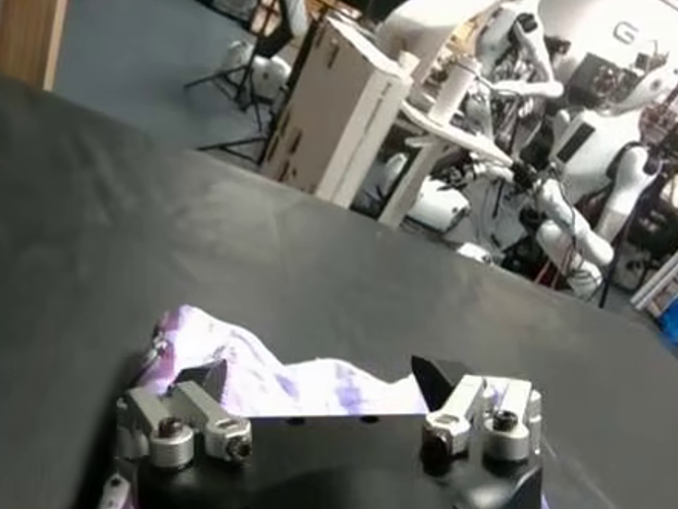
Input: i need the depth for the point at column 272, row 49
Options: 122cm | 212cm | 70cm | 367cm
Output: 367cm
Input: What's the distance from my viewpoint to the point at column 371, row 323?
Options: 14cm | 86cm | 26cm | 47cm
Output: 47cm
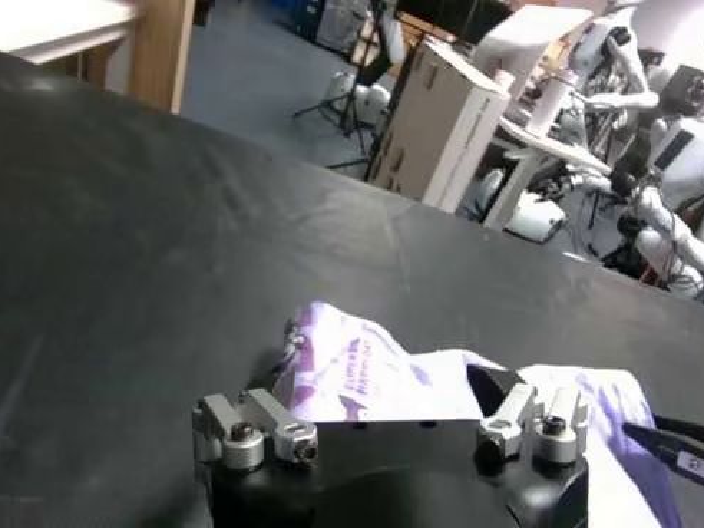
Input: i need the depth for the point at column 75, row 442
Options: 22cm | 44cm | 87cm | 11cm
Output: 22cm
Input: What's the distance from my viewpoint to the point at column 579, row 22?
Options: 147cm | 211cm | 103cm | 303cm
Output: 211cm
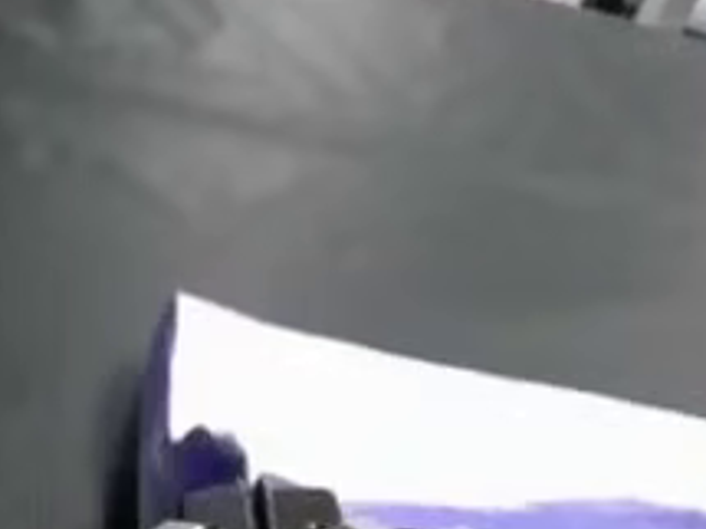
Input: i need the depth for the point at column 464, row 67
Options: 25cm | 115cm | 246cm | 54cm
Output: 54cm
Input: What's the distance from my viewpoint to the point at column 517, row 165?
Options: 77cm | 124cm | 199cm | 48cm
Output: 48cm
